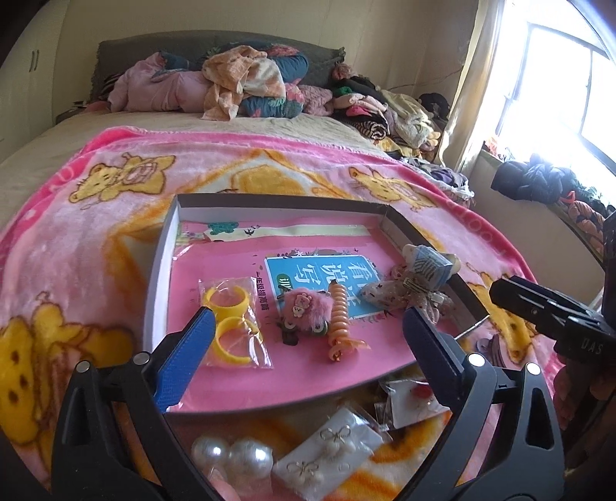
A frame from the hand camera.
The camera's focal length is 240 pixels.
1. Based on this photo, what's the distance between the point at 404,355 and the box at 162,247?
approx. 0.231 m
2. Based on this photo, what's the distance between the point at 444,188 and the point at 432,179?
approx. 0.089 m
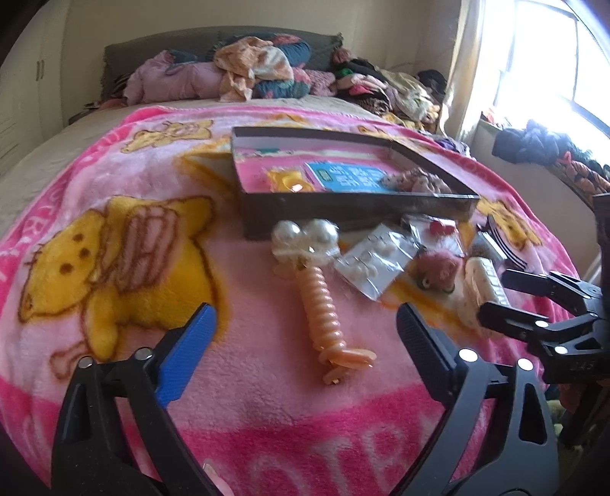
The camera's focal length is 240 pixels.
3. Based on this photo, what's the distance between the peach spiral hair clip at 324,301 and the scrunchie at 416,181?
approx. 0.229 m
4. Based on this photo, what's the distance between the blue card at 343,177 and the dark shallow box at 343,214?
approx. 0.117 m
